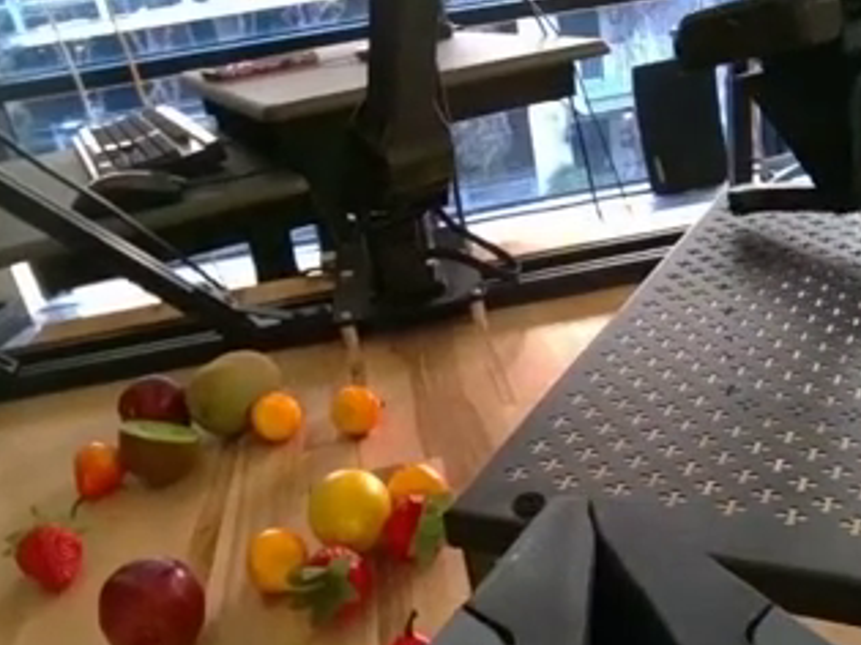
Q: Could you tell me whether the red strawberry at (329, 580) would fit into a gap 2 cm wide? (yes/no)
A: No
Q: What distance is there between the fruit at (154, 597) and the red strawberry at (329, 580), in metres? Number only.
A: 0.078
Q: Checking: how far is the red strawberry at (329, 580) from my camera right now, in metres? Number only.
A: 0.415
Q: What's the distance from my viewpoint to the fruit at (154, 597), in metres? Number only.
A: 0.398
